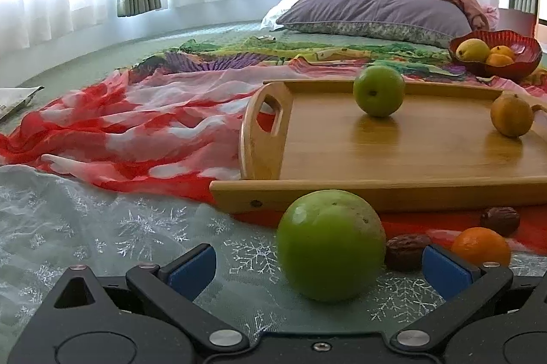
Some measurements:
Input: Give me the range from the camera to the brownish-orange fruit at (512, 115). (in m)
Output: 0.30 metres.
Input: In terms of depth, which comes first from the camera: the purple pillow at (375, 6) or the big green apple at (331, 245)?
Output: The big green apple is nearer.
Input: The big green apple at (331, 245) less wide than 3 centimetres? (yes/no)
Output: no
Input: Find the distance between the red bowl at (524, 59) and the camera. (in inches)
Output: It's roughly 22 inches from the lens.
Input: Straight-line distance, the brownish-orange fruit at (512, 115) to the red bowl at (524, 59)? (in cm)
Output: Somewhere around 40 centimetres.
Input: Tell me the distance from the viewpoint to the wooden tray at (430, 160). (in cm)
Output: I'd say 27 centimetres.
